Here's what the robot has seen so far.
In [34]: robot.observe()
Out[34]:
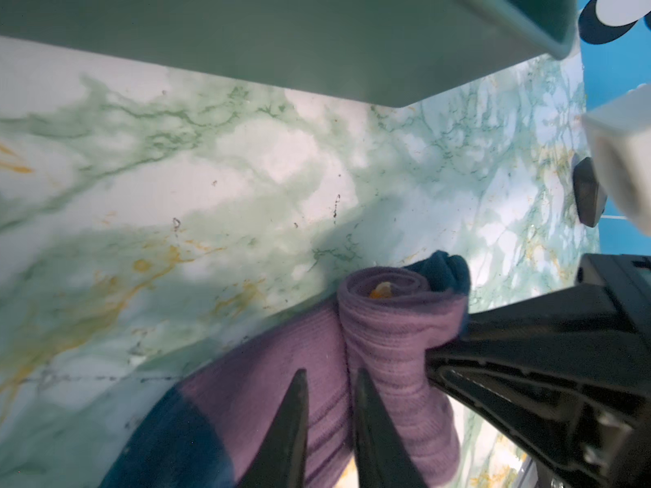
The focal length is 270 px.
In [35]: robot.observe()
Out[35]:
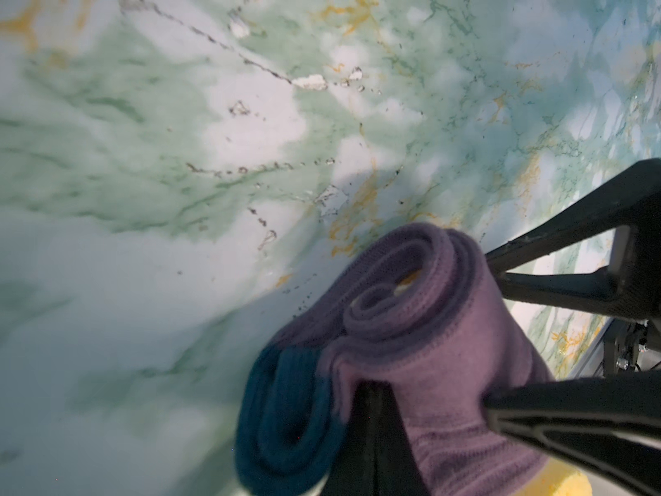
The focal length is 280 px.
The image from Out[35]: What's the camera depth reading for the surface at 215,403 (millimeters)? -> 90 mm.
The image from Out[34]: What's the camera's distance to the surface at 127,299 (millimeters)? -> 95 mm.
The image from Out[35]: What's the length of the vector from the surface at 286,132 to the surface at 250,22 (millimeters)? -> 28 mm.
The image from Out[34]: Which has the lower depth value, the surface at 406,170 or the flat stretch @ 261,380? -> The flat stretch @ 261,380.
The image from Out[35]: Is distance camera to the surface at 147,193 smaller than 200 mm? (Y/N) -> Y.
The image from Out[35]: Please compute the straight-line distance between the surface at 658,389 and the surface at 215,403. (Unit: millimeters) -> 112 mm.
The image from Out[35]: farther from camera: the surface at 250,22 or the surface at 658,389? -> The surface at 250,22.
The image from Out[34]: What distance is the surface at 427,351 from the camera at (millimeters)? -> 124 mm.
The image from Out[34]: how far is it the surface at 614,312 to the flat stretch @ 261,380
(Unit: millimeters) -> 137 mm.
